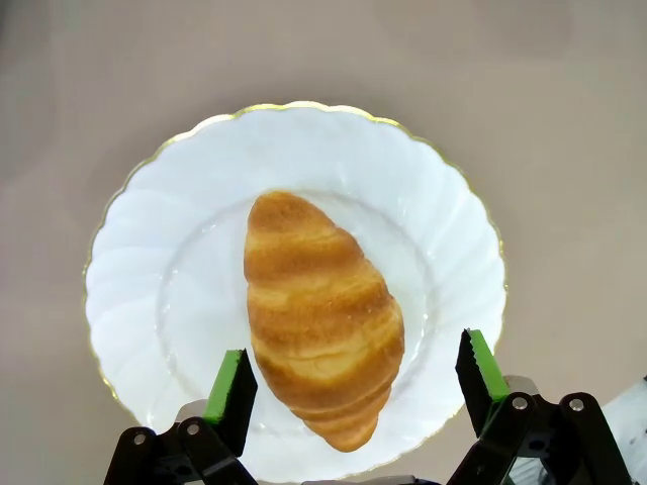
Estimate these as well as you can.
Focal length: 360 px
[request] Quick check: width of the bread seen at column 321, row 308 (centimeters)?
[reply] It's about 6 centimeters across.
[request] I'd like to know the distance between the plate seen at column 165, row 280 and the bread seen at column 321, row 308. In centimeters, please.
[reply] Just about 7 centimeters.
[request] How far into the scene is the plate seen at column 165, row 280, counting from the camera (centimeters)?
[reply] Its depth is about 15 centimeters.
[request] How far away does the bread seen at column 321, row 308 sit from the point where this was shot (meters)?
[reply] Looks like 0.14 meters.
